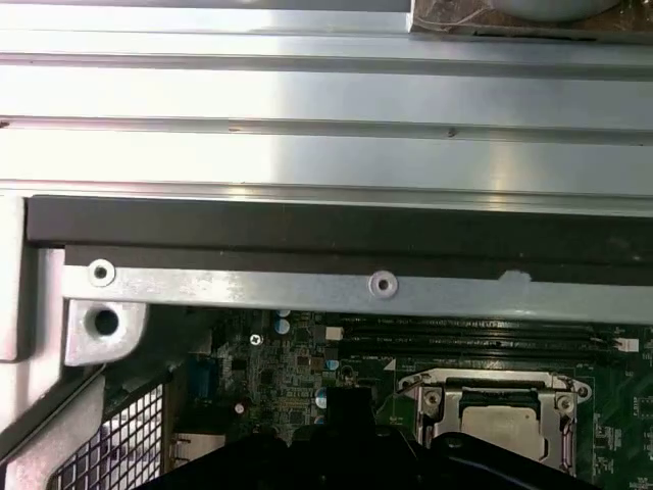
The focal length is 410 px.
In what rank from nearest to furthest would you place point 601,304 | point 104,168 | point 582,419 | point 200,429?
point 601,304 → point 200,429 → point 582,419 → point 104,168

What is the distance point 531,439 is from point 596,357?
0.055 m

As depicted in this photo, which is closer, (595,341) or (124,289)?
(124,289)

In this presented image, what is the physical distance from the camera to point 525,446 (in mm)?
207

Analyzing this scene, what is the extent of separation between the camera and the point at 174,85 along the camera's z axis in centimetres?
24.8

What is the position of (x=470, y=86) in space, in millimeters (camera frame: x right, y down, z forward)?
(91, -101, 248)

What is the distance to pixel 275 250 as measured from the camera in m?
0.071

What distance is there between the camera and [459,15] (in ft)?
0.781

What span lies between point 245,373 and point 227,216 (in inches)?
6.55

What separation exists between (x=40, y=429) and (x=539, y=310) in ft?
0.343

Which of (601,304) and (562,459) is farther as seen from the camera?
(562,459)

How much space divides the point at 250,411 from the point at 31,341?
0.526 ft

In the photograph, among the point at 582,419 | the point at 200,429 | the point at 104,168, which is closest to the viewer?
the point at 200,429

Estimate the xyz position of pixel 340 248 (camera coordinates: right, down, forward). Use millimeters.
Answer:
(3, 0, 70)

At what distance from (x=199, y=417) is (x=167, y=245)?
16.2 cm

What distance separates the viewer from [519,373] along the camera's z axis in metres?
0.214

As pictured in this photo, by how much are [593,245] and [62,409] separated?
0.364ft

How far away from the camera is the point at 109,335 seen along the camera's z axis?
0.246ft

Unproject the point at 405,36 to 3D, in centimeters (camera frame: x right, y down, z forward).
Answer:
(5.0, -13.2, 24.9)

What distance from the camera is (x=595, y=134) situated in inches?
9.71

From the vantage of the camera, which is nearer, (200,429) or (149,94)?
(200,429)

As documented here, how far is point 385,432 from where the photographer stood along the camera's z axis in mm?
115

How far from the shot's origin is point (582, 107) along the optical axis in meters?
0.247
